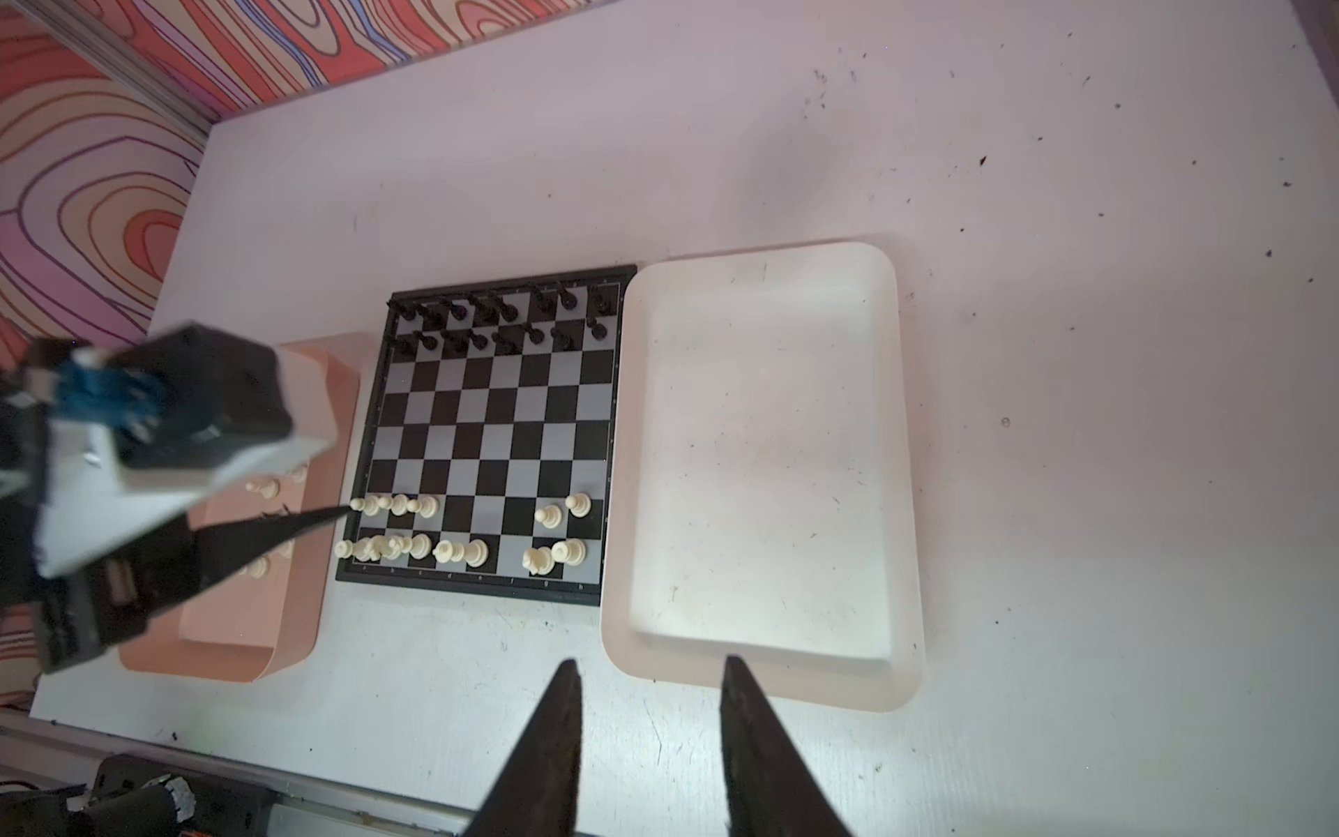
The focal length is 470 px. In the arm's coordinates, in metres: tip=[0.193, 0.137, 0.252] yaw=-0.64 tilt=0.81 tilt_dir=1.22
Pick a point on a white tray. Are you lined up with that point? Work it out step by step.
White tray: at (760, 559)
Where the gripper would land if lowered straight down: (744, 604)
Error right in the image ≈ 0.013 m
Error up in the image ≈ 0.026 m
Image right, in the arm's axes = (cos(yaw), sin(yaw)) = (cos(-0.64), sin(-0.64)) = (0.802, -0.597)
Image up, in the arm's axes = (-sin(yaw), cos(yaw)) = (0.597, 0.802)
Move = error right · image right + error up · image up = 0.013 · (0.802, -0.597) + 0.026 · (0.597, 0.802) = (0.026, 0.013) m
Goal = tip + move = (0.193, 0.137) + (0.026, 0.013) = (0.219, 0.150) m
Length of the move = √(0.026² + 0.013²) = 0.029 m
Lined up (within 0.02 m)? 0.029 ≥ 0.02, so no
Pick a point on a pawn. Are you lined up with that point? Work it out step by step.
Pawn: at (551, 515)
Where the gripper would land if lowered straight down: (744, 604)
Error right in the image ≈ -0.132 m
Error up in the image ≈ 0.057 m
Image right, in the arm's axes = (cos(yaw), sin(yaw)) = (cos(-0.64), sin(-0.64)) = (0.802, -0.597)
Image up, in the arm's axes = (-sin(yaw), cos(yaw)) = (0.597, 0.802)
Move = error right · image right + error up · image up = -0.132 · (0.802, -0.597) + 0.057 · (0.597, 0.802) = (-0.072, 0.125) m
Goal = tip + move = (0.193, 0.137) + (-0.072, 0.125) = (0.121, 0.262) m
Length of the move = √((-0.072)² + 0.125²) = 0.144 m
Lined up (within 0.02 m)? 0.144 ≥ 0.02, so no
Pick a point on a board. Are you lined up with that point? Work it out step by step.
Board: at (490, 425)
Where the gripper would land if lowered straight down: (744, 604)
Error right in the image ≈ -0.194 m
Error up in the image ≈ 0.128 m
Image right, in the arm's axes = (cos(yaw), sin(yaw)) = (cos(-0.64), sin(-0.64)) = (0.802, -0.597)
Image up, in the arm's axes = (-sin(yaw), cos(yaw)) = (0.597, 0.802)
Move = error right · image right + error up · image up = -0.194 · (0.802, -0.597) + 0.128 · (0.597, 0.802) = (-0.079, 0.218) m
Goal = tip + move = (0.193, 0.137) + (-0.079, 0.218) = (0.114, 0.355) m
Length of the move = √((-0.079)² + 0.218²) = 0.232 m
Lined up (within 0.02 m)? 0.232 ≥ 0.02, so no
